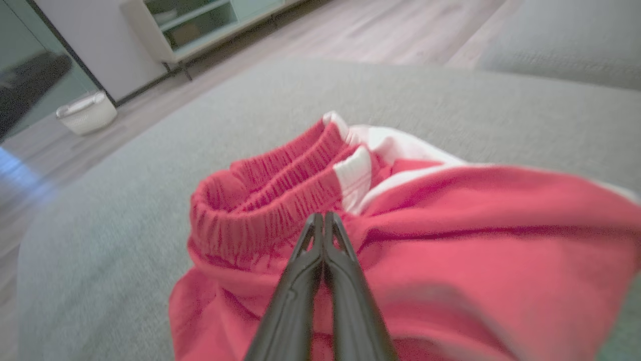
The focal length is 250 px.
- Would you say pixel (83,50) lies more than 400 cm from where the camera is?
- No
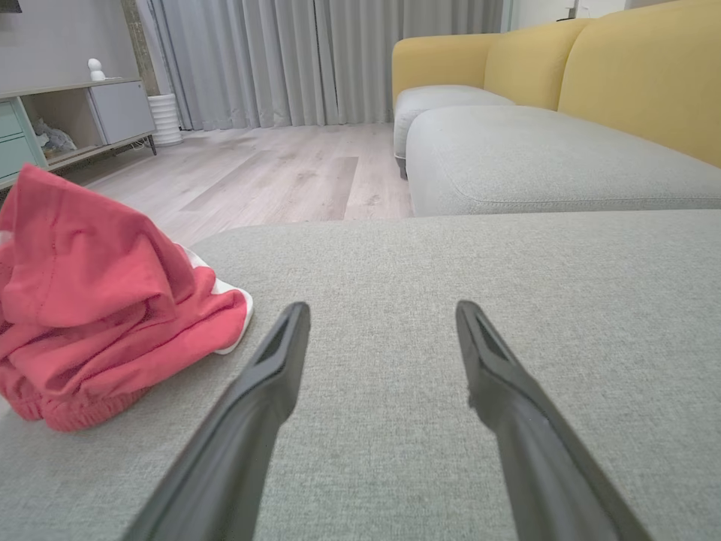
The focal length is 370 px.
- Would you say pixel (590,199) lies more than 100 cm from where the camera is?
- No
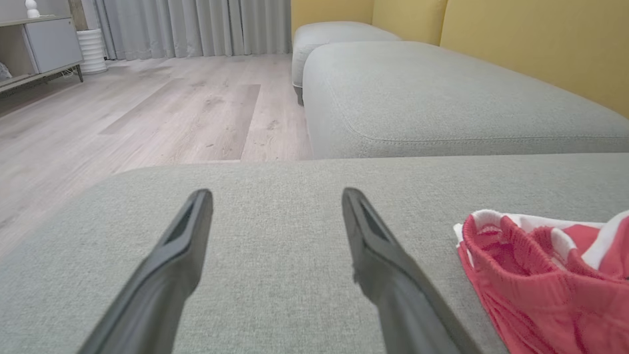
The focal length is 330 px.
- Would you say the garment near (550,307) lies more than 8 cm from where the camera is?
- Yes
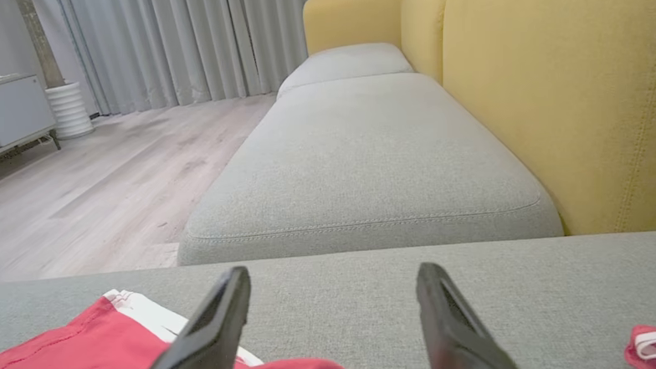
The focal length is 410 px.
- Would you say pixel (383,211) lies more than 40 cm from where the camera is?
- Yes
